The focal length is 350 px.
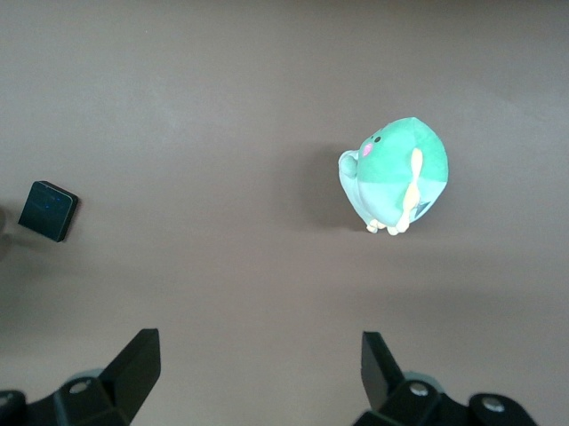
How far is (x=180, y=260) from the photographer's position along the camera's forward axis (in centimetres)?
58.0

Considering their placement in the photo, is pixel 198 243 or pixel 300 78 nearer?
pixel 300 78

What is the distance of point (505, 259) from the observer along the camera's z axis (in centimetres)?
55.9

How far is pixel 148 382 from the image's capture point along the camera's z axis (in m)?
0.139

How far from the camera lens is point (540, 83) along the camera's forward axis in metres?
0.524

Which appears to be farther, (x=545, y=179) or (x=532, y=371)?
(x=532, y=371)

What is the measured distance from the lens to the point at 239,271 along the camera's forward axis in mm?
578

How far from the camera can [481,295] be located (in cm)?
56.7

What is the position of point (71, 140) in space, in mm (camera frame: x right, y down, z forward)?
(-355, -122, 562)

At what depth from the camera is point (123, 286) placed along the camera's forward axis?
590mm

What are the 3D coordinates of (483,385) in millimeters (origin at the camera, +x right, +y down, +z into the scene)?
(336, 293, 582)

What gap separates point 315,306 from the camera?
0.581 m

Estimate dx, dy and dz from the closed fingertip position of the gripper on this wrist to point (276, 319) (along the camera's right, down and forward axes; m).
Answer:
(-0.007, 0.121, 0.423)

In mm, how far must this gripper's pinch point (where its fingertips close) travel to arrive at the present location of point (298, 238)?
406

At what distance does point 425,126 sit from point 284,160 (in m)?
0.229

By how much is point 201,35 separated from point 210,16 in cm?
3.2

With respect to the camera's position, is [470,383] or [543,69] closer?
[543,69]

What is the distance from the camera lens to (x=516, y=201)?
0.547 m

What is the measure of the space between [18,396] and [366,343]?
13.7cm

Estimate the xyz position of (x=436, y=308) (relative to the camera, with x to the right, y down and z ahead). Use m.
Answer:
(0.251, 0.158, 0.573)

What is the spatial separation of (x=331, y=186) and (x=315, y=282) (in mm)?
162

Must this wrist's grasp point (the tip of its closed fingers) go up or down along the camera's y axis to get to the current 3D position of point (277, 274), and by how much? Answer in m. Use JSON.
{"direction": "down", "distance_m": 0.041}

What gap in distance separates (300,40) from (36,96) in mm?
437

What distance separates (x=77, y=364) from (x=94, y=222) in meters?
0.264

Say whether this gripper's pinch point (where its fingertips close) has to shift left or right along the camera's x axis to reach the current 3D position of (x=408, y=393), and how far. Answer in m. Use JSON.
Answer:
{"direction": "right", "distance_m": 0.047}
